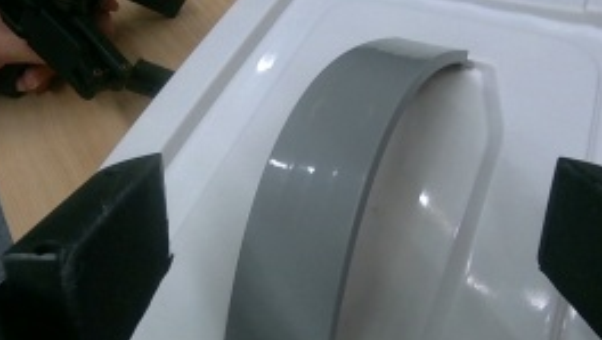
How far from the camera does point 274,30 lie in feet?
0.71

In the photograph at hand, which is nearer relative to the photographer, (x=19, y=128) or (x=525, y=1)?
(x=525, y=1)

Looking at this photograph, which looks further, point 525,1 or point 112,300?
point 525,1

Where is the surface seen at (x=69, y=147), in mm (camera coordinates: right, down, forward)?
(-160, -16, 342)

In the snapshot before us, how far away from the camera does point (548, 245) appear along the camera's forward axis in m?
0.10

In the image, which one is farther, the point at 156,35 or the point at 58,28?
the point at 156,35

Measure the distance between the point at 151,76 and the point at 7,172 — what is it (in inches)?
4.83

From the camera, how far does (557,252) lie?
0.09 m

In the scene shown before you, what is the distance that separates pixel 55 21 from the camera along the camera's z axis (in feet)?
0.95

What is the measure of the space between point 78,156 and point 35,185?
0.03 m

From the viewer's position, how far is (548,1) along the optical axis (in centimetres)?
18.5

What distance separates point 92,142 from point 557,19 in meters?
0.29

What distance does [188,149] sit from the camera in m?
0.19

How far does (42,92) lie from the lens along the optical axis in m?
0.38

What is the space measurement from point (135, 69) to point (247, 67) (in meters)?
0.14

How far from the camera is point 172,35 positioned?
39.3 cm

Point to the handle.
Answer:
(336, 220)

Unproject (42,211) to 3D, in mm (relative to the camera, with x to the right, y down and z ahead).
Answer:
(-164, 26, 315)
